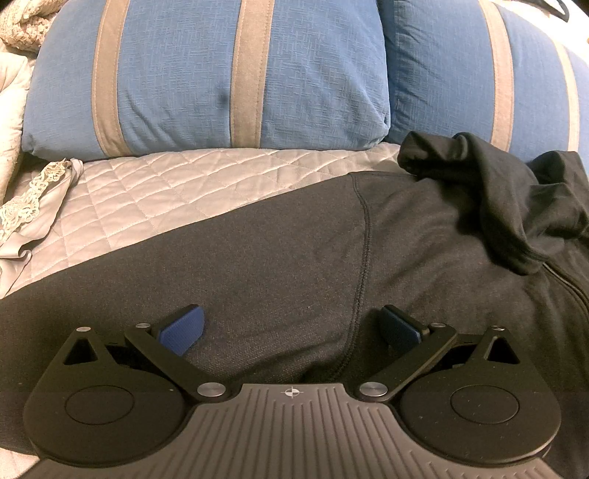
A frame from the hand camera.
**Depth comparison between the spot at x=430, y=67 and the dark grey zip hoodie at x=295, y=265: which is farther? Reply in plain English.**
As for the spot at x=430, y=67 and the dark grey zip hoodie at x=295, y=265, the farther away is the spot at x=430, y=67.

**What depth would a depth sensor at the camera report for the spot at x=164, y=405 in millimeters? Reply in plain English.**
The z-distance from the camera to the spot at x=164, y=405 is 52 mm.

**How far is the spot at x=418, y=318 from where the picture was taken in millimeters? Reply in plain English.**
The distance between the camera and the spot at x=418, y=318 comes out to 134 mm.

